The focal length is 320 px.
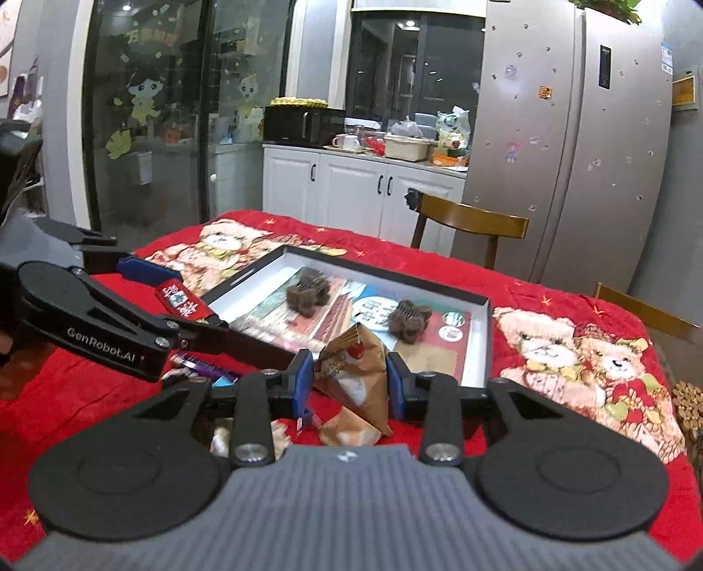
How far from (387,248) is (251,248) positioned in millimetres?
261

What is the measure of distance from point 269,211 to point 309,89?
99.2 cm

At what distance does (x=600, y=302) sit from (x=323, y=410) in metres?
0.565

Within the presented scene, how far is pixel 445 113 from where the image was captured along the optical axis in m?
1.740

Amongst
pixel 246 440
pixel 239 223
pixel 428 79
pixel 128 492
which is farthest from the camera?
pixel 428 79

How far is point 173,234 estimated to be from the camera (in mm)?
602

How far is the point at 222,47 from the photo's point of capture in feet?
5.108

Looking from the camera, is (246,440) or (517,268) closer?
(246,440)

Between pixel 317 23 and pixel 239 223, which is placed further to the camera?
pixel 317 23

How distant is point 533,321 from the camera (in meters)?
0.438

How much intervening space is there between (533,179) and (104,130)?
197.5 cm

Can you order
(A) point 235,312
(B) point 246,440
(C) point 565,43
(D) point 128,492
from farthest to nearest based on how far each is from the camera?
(C) point 565,43, (A) point 235,312, (B) point 246,440, (D) point 128,492

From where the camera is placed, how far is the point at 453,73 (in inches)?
70.68

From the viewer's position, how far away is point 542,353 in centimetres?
37.4

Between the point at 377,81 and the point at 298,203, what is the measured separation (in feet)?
3.565

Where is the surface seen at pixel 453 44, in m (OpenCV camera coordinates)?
(0.710, -1.578, 1.699)

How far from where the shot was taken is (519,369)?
344mm

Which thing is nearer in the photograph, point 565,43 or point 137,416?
point 137,416

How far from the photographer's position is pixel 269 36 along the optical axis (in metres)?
1.867

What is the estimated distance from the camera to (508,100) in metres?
1.086

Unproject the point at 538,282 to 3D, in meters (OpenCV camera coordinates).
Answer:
(0.883, 0.016, 1.333)

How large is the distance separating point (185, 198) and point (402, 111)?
1.571 meters

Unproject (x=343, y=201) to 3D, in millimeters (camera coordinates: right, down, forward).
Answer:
(-25, -476, 1982)
